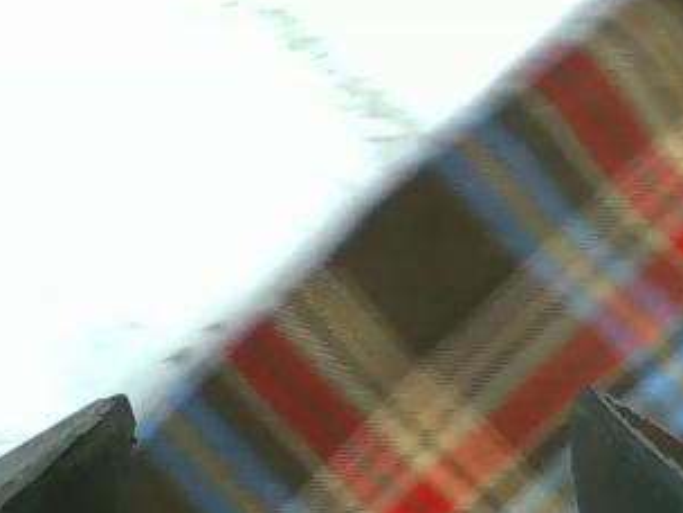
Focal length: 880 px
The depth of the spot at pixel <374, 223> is 25.5 centimetres.
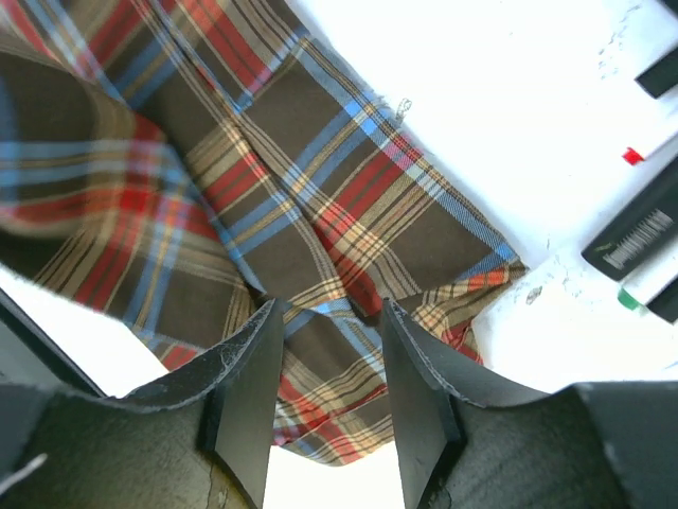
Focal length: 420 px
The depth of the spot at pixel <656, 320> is 21.8 centimetres.
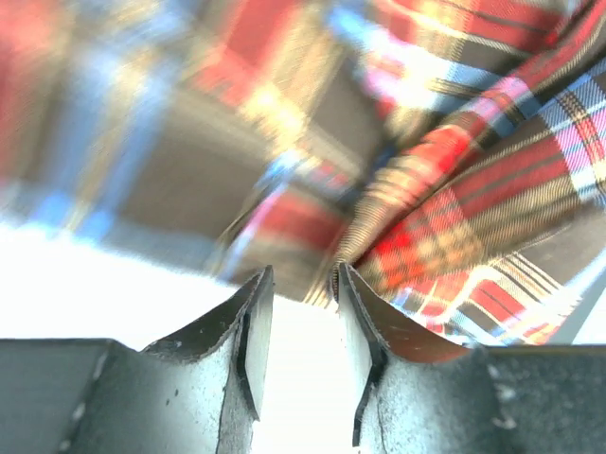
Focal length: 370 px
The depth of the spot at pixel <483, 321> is 19.3 centimetres.
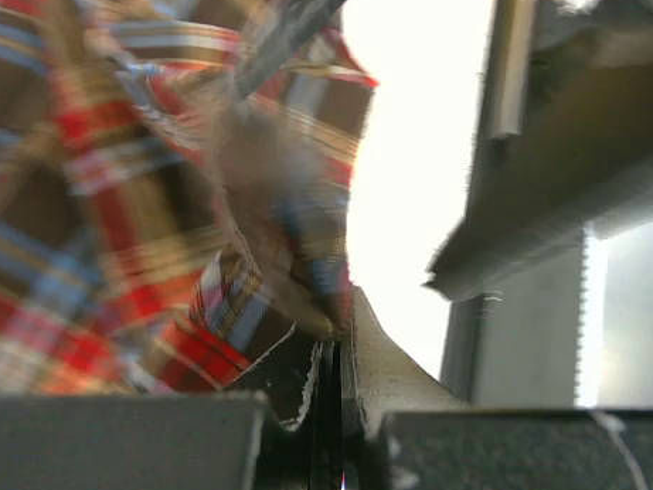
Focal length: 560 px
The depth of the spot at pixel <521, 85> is 52.2 centimetres.
